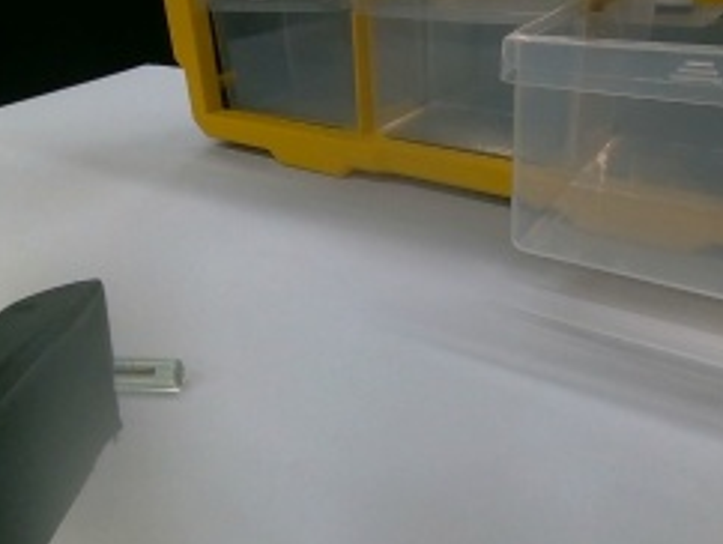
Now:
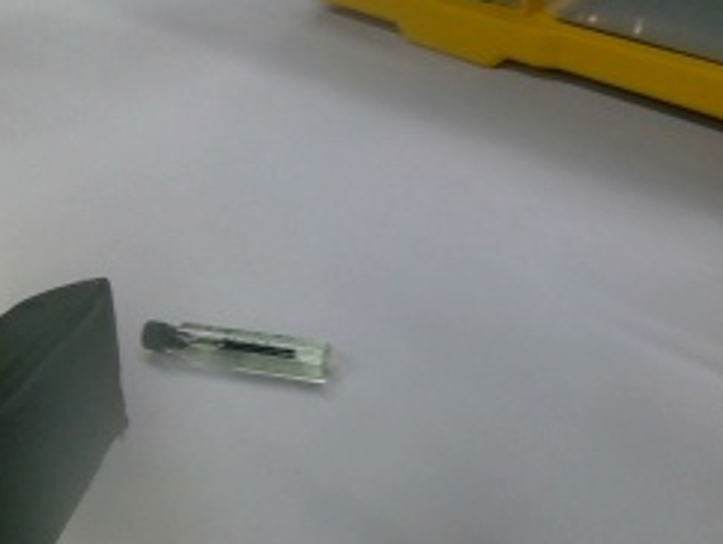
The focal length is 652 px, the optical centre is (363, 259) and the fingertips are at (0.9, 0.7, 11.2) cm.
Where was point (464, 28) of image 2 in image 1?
[319, 148]
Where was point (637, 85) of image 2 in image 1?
[447, 178]
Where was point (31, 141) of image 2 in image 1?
out of view
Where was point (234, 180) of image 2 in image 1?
[129, 267]
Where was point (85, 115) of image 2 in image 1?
[9, 229]
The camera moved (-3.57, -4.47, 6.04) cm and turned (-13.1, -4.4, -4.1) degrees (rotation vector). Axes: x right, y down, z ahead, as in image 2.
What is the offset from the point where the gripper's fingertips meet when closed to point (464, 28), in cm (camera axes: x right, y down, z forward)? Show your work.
Same point in image 1: (319, 148)
Lens distortion: small
With the camera's turn undone = (319, 148) rotated by (13.1, 4.4, 4.1) degrees = (382, -15)
Parallax in x = 382 − 464 = -82 px
Pixels from centre = 382 − 363 = 19 px
Depth = (focal length × move right − pixels from centre × move ahead) / parallax = (652 × (-3.57) − 19 × 6.04) / (-82) = (-2327.64 − 114.76) / (-82) = -2442.4 / (-82) = 29.8 cm
Right of the camera = (x − centre x) × depth / focal length = (464 − 363) × 29.8 / 652 = 4.6 cm
Down from the camera = (y − centre y) × depth / focal length = (28 − 259) × 29.8 / 652 = -10.6 cm
From the fingertips = (right, down, depth) − fingertips = (4.6, -10.6, 29.8) − (0.9, 0.7, 11.2) = (3.7, -11.3, 18.6) cm
Would closing now pinch that exact spot? no
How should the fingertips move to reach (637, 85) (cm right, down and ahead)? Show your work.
Same point in image 1: (447, 178)
Lens distortion: small
With the camera's turn undone = (447, 178) rotated by (13.1, 4.4, 4.1) degrees = (517, 26)
Parallax in x = 517 − 637 = -120 px
Pixels from centre = 517 − 363 = 154 px
Depth = (focal length × move right − pixels from centre × move ahead) / parallax = (652 × (-3.57) − 154 × 6.04) / (-120) = (-2327.64 − 930.16) / (-120) = -3257.8 / (-120) = 27.1 cm
Right of the camera = (x − centre x) × depth / focal length = (637 − 363) × 27.1 / 652 = 11.4 cm
Down from the camera = (y − centre y) × depth / focal length = (85 − 259) × 27.1 / 652 = -7.2 cm
From the fingertips = (right, down, depth) − fingertips = (11.4, -7.2, 27.1) − (0.9, 0.7, 11.2) = (10.5, -7.9, 15.9) cm
Would closing now pinch that exact spot? no
